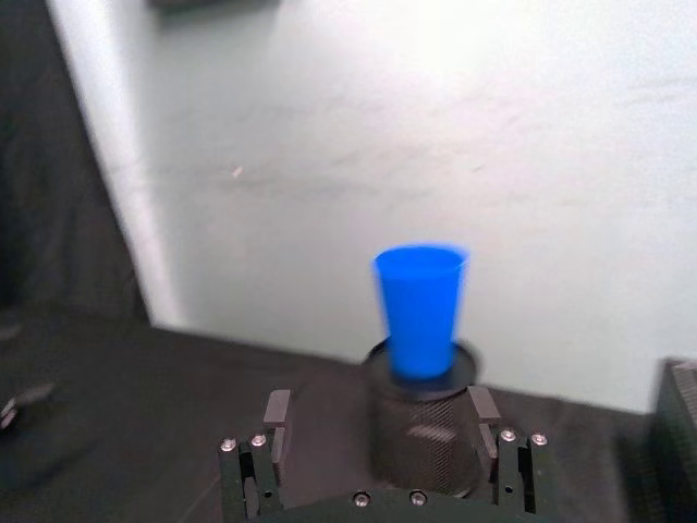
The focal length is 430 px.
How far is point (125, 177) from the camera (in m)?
0.956
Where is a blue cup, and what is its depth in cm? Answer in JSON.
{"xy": [419, 277], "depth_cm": 26.6}
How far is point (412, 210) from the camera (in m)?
0.724
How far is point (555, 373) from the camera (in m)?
0.723
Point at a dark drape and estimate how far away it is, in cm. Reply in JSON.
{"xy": [63, 253], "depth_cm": 82.7}
